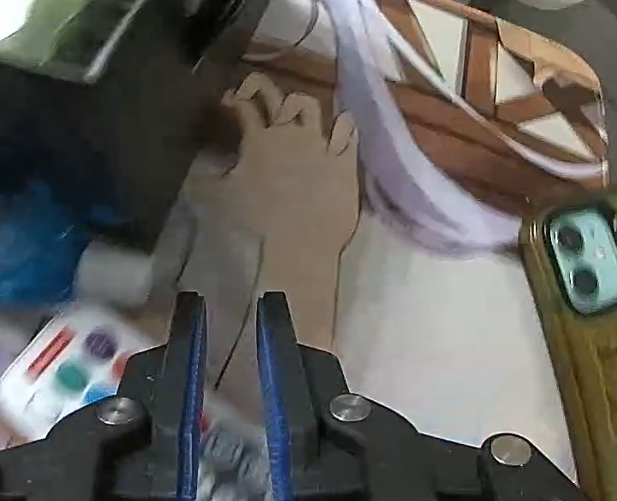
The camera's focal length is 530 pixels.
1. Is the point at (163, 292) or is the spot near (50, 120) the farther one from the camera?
the point at (163, 292)
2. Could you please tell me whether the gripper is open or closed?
It is open.
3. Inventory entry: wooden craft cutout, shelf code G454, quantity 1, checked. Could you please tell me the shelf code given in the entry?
G454
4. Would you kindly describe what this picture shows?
A black gripper with blue-lined jaws points at a cluttered white surface holding a tan hand-shaped cutout, a pale purple ribbon, a phone in a case, a remote with colourful buttons and a brown lattice-patterned item.
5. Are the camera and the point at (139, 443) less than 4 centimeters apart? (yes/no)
no
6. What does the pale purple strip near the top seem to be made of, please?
Fabric, like a ribbon.
